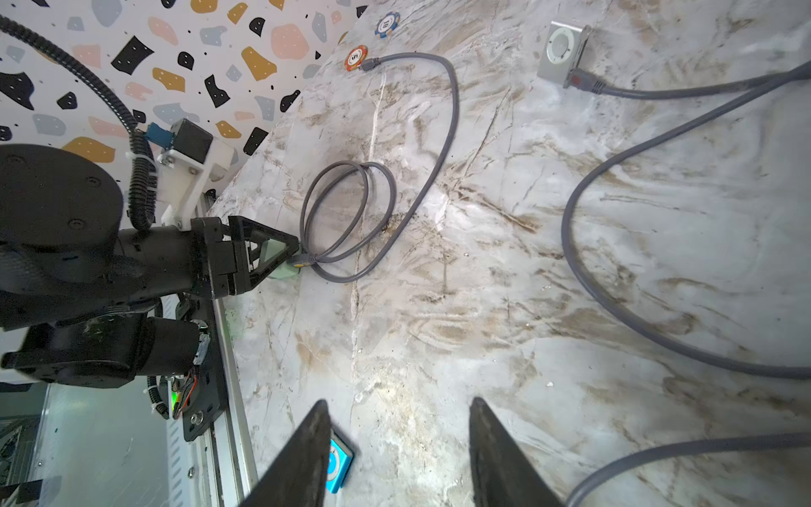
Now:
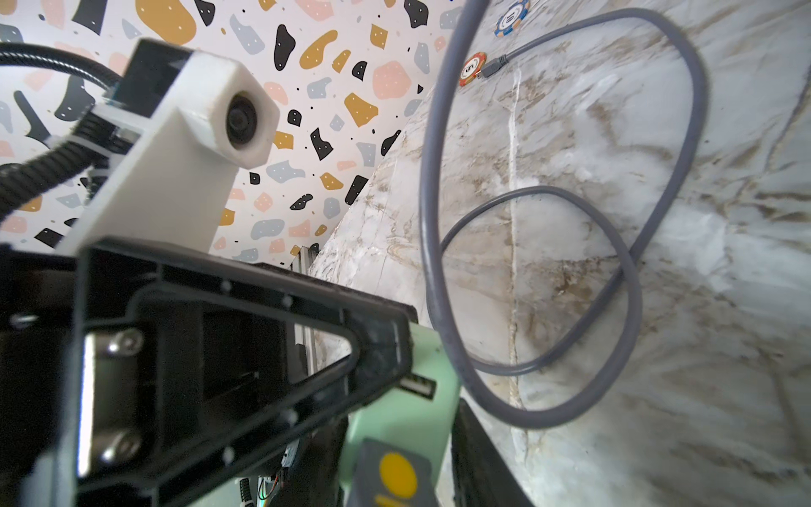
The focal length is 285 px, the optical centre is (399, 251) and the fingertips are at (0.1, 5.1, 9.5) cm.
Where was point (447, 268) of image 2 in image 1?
[325, 216]
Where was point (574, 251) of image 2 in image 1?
[392, 208]
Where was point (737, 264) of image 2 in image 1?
[446, 218]
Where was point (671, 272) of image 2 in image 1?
[426, 221]
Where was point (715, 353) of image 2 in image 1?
[431, 257]
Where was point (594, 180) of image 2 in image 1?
[408, 168]
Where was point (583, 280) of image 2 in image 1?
[393, 225]
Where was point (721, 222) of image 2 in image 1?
[446, 198]
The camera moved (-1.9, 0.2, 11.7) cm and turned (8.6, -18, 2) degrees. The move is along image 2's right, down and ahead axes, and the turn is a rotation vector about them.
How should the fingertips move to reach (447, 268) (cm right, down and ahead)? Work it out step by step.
In image 1: (325, 216)
Lens distortion: small
Without the rotation = (325, 216) rotated by (-8.6, 18, -2) degrees = (416, 261)
Disparity in x = 416 - 447 = -31 px
Pixels from centre = 416 - 399 = 17 px
Depth = (focal length · move right - pixels from centre · move ahead) / disparity = (285 · (-1.9) - 17 · 11.7) / (-31) = (-541.5 - 198.9) / (-31) = -740.4 / (-31) = 23.9 cm
Right of the camera = (x - centre x) · depth / focal length = (447 - 399) · 23.9 / 285 = 4.0 cm
Down from the camera = (y - centre y) · depth / focal length = (268 - 251) · 23.9 / 285 = 1.4 cm
From the fingertips = (right, down, depth) - fingertips = (4.0, 1.4, 23.9) - (0.1, 5.1, 9.5) = (3.9, -3.7, 14.4) cm
Would the fingertips close on that exact spot? no
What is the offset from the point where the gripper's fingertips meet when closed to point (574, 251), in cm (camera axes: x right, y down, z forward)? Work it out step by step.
In image 1: (392, 208)
Lens distortion: small
Without the rotation = (392, 208) rotated by (-8.6, 18, -2) degrees = (483, 249)
Disparity in x = 483 - 574 = -91 px
Pixels from centre = 483 - 399 = 84 px
Depth = (focal length · move right - pixels from centre · move ahead) / disparity = (285 · (-1.9) - 84 · 11.7) / (-91) = (-541.5 - 982.8) / (-91) = -1524.3 / (-91) = 16.8 cm
Right of the camera = (x - centre x) · depth / focal length = (574 - 399) · 16.8 / 285 = 10.3 cm
Down from the camera = (y - centre y) · depth / focal length = (251 - 251) · 16.8 / 285 = 0.0 cm
From the fingertips = (right, down, depth) - fingertips = (10.3, 0.0, 16.8) - (0.1, 5.1, 9.5) = (10.2, -5.1, 7.3) cm
Would the fingertips close on that exact spot? no
